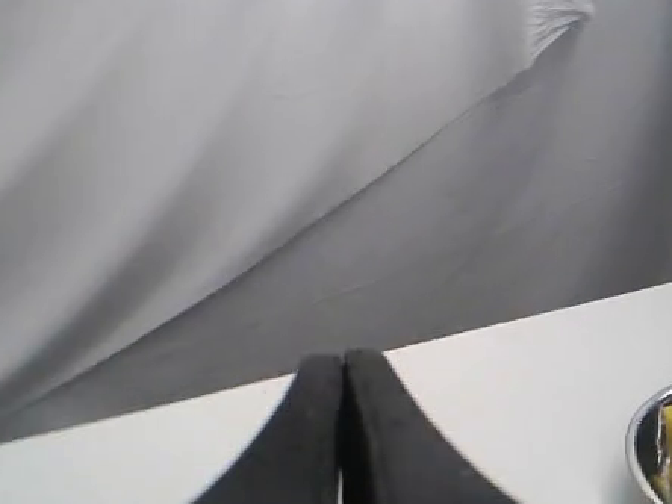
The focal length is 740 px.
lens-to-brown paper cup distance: Brown paper cup not found
